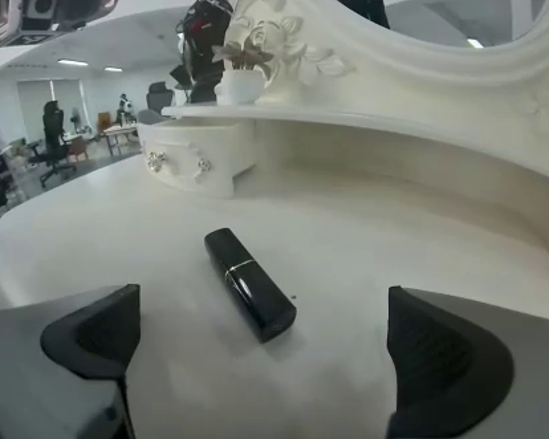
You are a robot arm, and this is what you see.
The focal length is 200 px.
Prompt: Q: distance between the small plant pot at (238,84) and the black lipstick tube at (252,284) in cm? Just the number.
Response: 24.7

Prompt: The small plant pot at (238,84) is how far from the camera in cm? Just the number.
Response: 22.7

Prompt: Estimate the camera's range to the surface at (255,113). Use cm. Just the number.
Response: 19.4

Prompt: Is the black lipstick tube at (252,284) located more distant from the camera compared to the surface at (390,32)? Answer yes or no.
Response: No

Prompt: depth from camera for the surface at (415,94)
Use cm. Just the number.
Response: 19.7

Prompt: How far is the surface at (328,273) from where the picture was taken in cm? Just the number.
Response: 14.4

